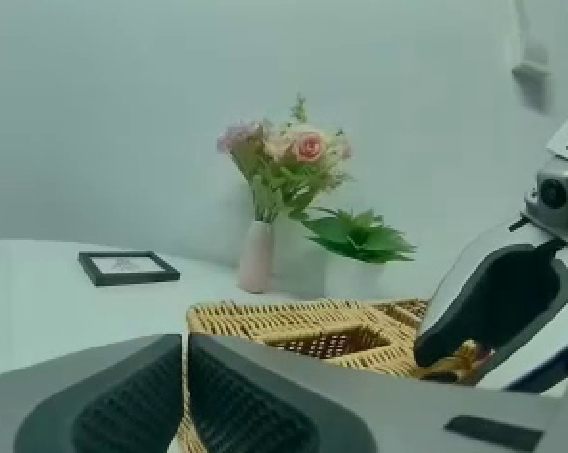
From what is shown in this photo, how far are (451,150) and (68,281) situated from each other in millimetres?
768

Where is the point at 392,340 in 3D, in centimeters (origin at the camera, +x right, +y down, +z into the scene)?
(8.6, 8.7, 22.8)

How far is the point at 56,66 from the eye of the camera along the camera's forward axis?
1.953 ft

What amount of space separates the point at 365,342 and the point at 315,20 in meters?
0.653

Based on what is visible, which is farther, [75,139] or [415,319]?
[75,139]

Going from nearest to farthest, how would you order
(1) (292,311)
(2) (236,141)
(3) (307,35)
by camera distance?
(1) (292,311), (2) (236,141), (3) (307,35)

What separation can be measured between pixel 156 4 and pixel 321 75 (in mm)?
472

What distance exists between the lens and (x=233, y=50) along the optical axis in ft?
1.955

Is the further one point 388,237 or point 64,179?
point 64,179

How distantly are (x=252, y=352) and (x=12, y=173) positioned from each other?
0.999 metres

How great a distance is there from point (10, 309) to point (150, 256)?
30.3 centimetres

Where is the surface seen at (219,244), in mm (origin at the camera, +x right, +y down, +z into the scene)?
(-141, 42, 644)

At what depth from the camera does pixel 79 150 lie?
62.4 centimetres

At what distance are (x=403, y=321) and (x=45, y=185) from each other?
0.888m

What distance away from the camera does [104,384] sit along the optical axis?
6.1cm

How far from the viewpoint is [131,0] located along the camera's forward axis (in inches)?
22.67

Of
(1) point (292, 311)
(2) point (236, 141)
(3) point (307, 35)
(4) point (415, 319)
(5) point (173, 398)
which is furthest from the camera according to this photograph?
(3) point (307, 35)

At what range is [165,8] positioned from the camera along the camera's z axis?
581 mm

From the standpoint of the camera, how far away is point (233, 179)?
62.8 centimetres

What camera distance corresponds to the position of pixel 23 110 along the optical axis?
60.9 cm

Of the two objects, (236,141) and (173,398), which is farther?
(236,141)

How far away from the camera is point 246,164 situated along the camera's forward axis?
50.2 cm

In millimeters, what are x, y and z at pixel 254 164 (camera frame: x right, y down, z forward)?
(-48, -107, 495)
